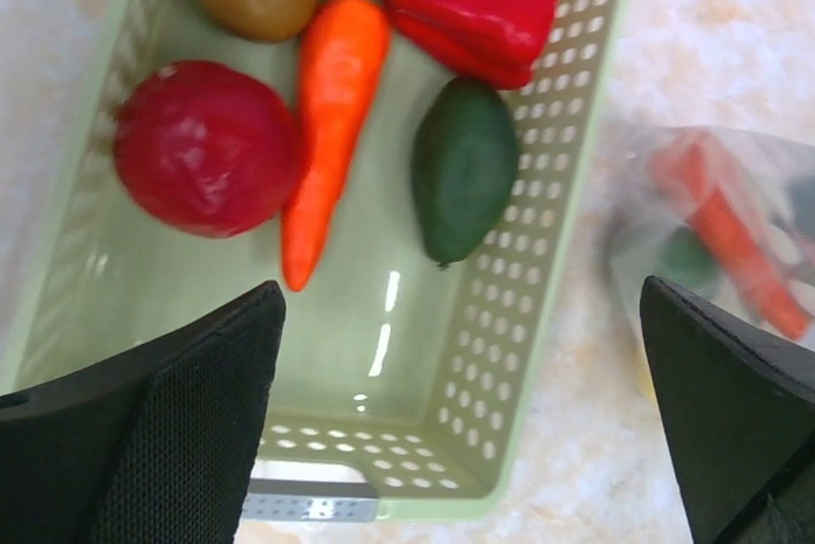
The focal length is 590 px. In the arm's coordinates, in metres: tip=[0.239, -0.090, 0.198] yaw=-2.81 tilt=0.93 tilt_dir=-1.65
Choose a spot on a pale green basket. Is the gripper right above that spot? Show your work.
Pale green basket: pixel (414, 339)
Spot straight below the gripper: (314, 244)
Error right in the picture ≈ 0.066 m
Error up in the picture ≈ -0.061 m
Picture right, in the arm's axes = (cos(yaw), sin(yaw)) = (cos(-2.81), sin(-2.81)) = (-0.946, -0.326)
Picture up, in the arm's axes = (-sin(yaw), cos(yaw)) = (0.326, -0.946)
Move = error right × picture right + error up × picture up = 0.066 × (-0.946, -0.326) + (-0.061) × (0.326, -0.946) = (-0.082, 0.036) m
New position = tip + move = (0.239, -0.090) + (-0.082, 0.036) = (0.157, -0.054) m
Length of the move = √((-0.082)² + 0.036²) = 0.090 m
Lined up (within 0.02 m)? 0.090 ≥ 0.02, so no
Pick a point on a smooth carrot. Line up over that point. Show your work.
Smooth carrot: pixel (348, 30)
Spot straight below the gripper: (314, 244)
Error right in the picture ≈ 0.014 m
Error up in the picture ≈ 0.100 m
Picture right, in the arm's axes = (cos(yaw), sin(yaw)) = (cos(-2.81), sin(-2.81)) = (-0.946, -0.326)
Picture up, in the arm's axes = (-sin(yaw), cos(yaw)) = (0.326, -0.946)
Move = error right × picture right + error up × picture up = 0.014 × (-0.946, -0.326) + 0.100 × (0.326, -0.946) = (0.019, -0.099) m
New position = tip + move = (0.239, -0.090) + (0.019, -0.099) = (0.258, -0.189) m
Length of the move = √(0.019² + (-0.099)²) = 0.101 m
Already lined up (within 0.02 m)? 0.101 ≥ 0.02, so no
